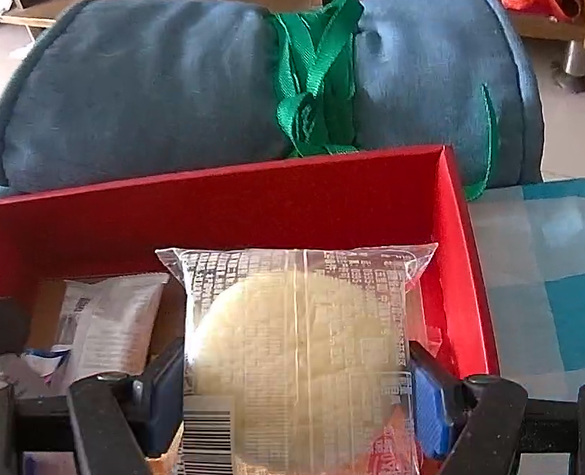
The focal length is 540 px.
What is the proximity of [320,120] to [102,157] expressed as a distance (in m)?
0.13

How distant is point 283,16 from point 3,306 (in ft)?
1.02

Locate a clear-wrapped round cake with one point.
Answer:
[299,366]

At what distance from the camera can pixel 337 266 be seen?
14.0cm

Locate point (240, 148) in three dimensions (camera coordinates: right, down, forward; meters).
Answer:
(-0.031, -0.053, 0.319)

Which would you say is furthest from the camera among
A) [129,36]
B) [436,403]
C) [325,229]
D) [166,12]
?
[166,12]

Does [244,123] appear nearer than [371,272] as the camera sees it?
No

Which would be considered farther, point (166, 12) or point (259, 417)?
point (166, 12)

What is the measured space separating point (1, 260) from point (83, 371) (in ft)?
0.34

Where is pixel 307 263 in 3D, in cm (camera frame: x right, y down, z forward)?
(0.4, 0.7, 14.0)

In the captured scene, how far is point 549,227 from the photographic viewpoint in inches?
11.64

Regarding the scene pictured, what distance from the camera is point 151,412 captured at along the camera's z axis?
0.10 metres

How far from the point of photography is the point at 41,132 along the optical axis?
0.30 metres

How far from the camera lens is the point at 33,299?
33.3 cm

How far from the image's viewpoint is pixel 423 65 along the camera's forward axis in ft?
1.06

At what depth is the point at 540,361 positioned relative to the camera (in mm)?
251

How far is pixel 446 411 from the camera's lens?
9.5cm

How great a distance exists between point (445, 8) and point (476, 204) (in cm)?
15.2
